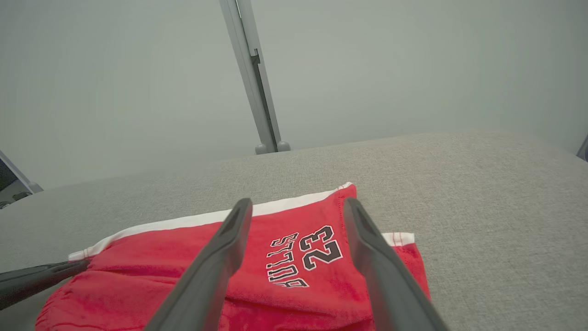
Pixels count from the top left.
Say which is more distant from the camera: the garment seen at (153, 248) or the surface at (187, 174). The surface at (187, 174)
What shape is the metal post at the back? It is long, straight and narrow.
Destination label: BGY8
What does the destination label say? The destination label says BGY8.
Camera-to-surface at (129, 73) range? 62.2 centimetres
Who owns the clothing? Can't tell from the photo.
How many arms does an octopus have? Eight arms.
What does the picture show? A red garment with white trim and printed lettering lies on a grey surface in front of a gripper's two dark fingers.
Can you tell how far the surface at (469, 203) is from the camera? 22.4 centimetres
